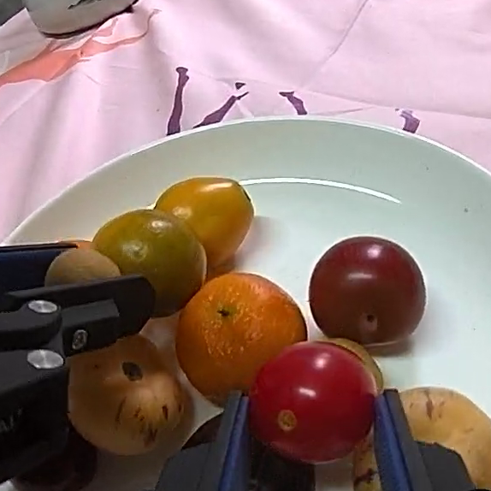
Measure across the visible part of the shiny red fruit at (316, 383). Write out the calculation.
Actual size ~ 3.0 cm
Edge pixels: (299, 461), (327, 338)
Apparent size = sqrt((327 - 299)**2 + (461 - 338)**2) = 126 px
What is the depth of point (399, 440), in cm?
9.5
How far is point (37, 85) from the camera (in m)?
0.39
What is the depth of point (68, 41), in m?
0.46
